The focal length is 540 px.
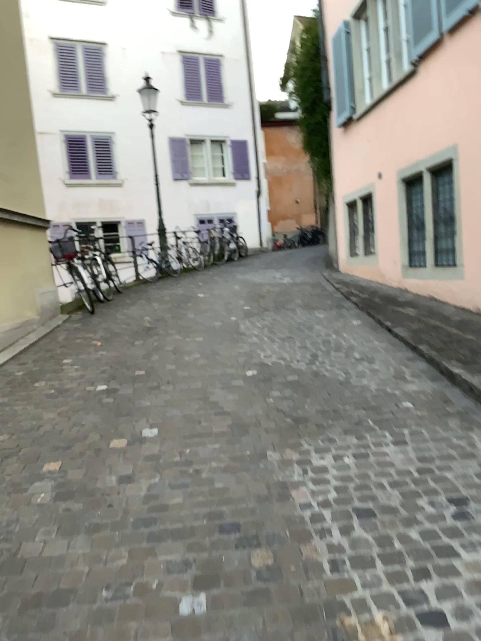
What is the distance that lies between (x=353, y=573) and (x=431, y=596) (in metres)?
0.27

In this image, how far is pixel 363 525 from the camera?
2.19 metres

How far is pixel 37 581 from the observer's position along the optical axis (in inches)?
78.3

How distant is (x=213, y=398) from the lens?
3.76m

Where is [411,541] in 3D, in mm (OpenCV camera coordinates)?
(663, 880, 2080)

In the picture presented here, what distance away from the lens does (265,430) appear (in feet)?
10.4

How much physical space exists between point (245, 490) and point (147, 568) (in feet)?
2.09

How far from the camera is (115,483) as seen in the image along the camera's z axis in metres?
2.63

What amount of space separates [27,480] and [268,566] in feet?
4.52

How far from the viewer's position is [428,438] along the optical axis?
2.92 m

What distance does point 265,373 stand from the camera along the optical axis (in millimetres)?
4230

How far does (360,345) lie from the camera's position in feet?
15.5

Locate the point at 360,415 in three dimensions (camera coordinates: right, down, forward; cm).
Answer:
(74, 63, 330)

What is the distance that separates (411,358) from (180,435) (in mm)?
2181

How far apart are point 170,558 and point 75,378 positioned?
252 centimetres

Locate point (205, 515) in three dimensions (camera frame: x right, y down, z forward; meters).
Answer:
(-0.15, 0.88, 2.33)

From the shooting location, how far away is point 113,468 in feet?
9.15

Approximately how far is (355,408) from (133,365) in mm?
2029
